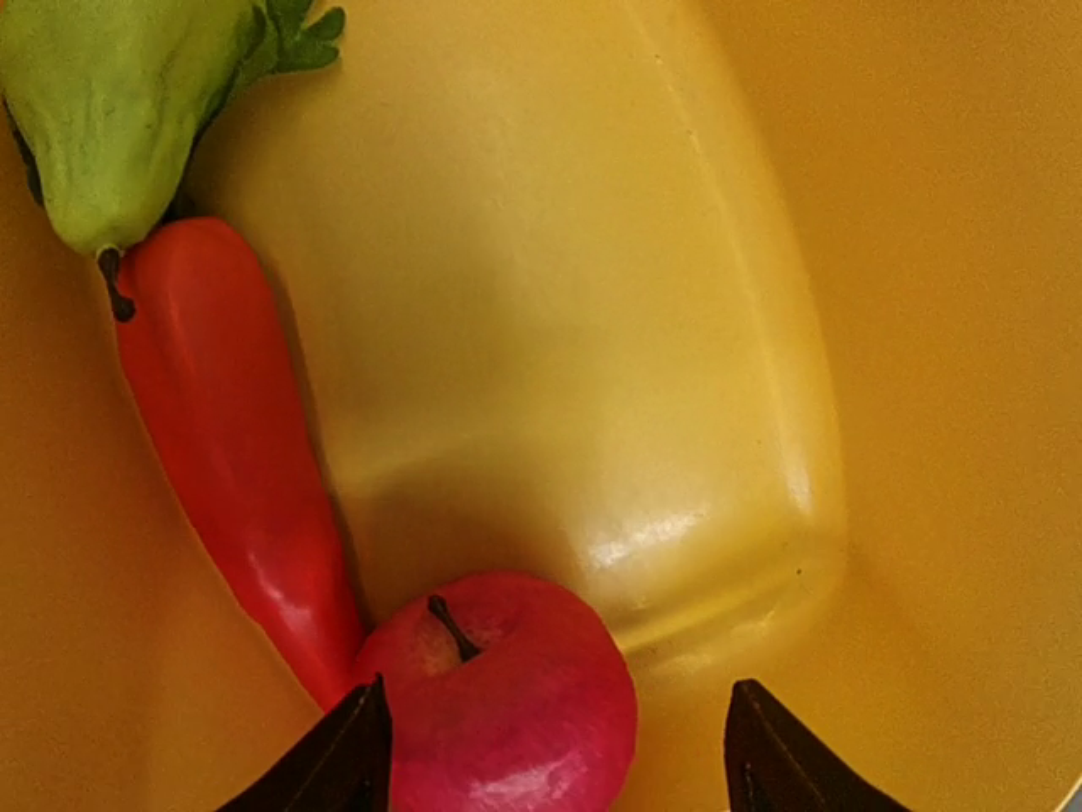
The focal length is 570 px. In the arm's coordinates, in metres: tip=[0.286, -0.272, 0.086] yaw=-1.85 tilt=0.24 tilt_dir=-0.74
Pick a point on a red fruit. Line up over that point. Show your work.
Red fruit: pixel (524, 726)
Going straight down, the gripper lands at: (537, 595)
Offset right in the picture ≈ -0.005 m
Offset up in the picture ≈ -0.014 m
Picture right, in the arm's axes = (cos(yaw), sin(yaw)) = (cos(-1.85), sin(-1.85)) = (-0.276, -0.961)
Picture up, in the arm's axes = (-sin(yaw), cos(yaw)) = (0.961, -0.276)
Move = offset right · picture right + offset up · picture up = -0.005 · (-0.276, -0.961) + (-0.014) · (0.961, -0.276) = (-0.012, 0.009) m
New position = tip + move = (0.286, -0.272) + (-0.012, 0.009) = (0.274, -0.263) m
Distance to move = √((-0.012)² + 0.009²) = 0.015 m
Lined up before moving (within 0.02 m)? 0.015 < 0.02, so yes
